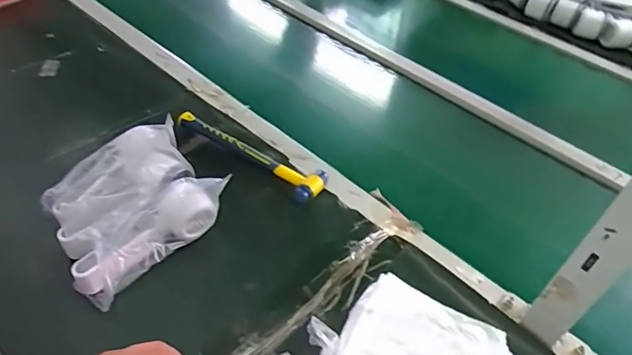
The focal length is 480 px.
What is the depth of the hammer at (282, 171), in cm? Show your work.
Edge pixels: (177, 121), (325, 187)
Real size across the view ~ 23.3 cm
Apparent size = sqrt((325 - 177)**2 + (187 - 121)**2) = 162 px
Depth = focal length * real size / apparent size = 480 * 23.3 / 162 = 69.0 cm
